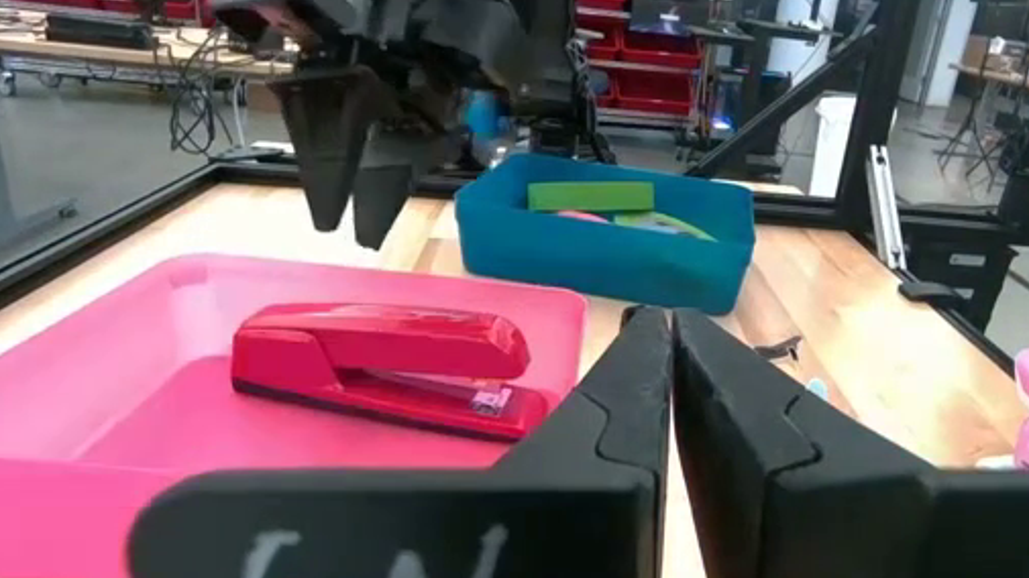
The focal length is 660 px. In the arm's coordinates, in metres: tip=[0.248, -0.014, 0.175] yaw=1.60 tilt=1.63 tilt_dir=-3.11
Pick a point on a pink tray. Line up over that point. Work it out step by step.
Pink tray: pixel (78, 387)
Going straight down, the gripper lands: below the picture
Error right in the picture ≈ -0.259 m
Error up in the picture ≈ 0.186 m
Picture right, in the arm's axes = (cos(yaw), sin(yaw)) = (cos(1.60), sin(1.60)) = (-0.029, 1.000)
Picture up, in the arm's axes = (-sin(yaw), cos(yaw)) = (-1.000, -0.029)
Move = error right · picture right + error up · picture up = -0.259 · (-0.029, 1.000) + 0.186 · (-1.000, -0.029) = (-0.178, -0.264) m
Target = tip + move = (0.248, -0.014) + (-0.178, -0.264) = (0.070, -0.278) m
Distance to move = √((-0.178)² + (-0.264)²) = 0.318 m
Lined up already (within 0.02 m)? 0.318 ≥ 0.02, so no
